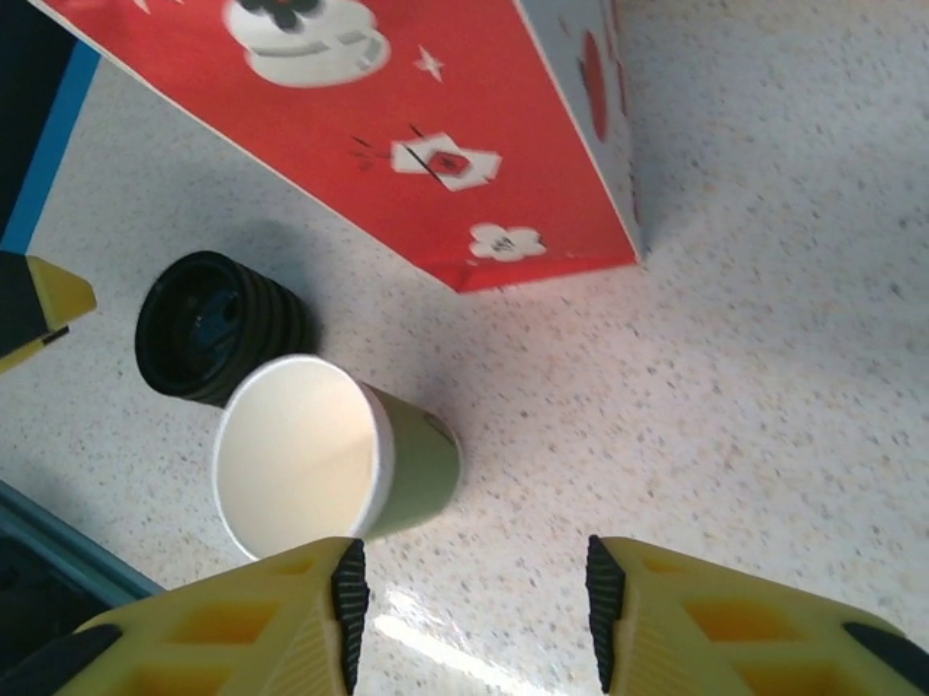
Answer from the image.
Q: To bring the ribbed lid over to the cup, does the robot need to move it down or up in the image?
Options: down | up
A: down
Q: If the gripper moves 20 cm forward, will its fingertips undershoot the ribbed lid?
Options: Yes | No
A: Yes
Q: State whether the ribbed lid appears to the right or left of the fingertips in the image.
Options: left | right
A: left
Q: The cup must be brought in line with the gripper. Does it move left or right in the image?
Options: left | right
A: right
